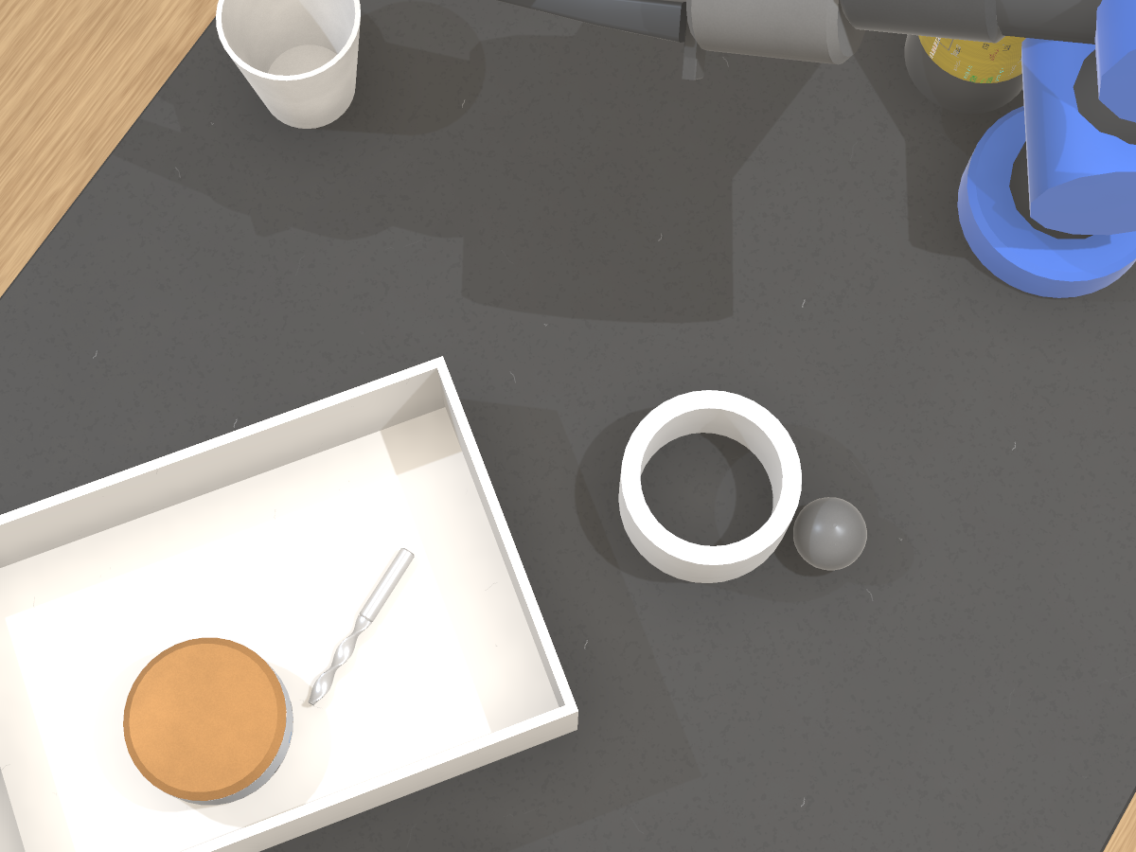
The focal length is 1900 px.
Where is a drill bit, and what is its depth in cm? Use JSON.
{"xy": [363, 621], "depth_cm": 103.0}
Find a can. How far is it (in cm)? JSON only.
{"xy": [208, 721], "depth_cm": 98.6}
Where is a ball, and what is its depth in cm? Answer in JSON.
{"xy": [829, 533], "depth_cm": 101.3}
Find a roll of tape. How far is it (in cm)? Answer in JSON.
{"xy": [736, 426], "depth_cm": 104.4}
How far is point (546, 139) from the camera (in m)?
1.119
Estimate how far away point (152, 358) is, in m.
1.081
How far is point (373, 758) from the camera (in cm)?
101.5
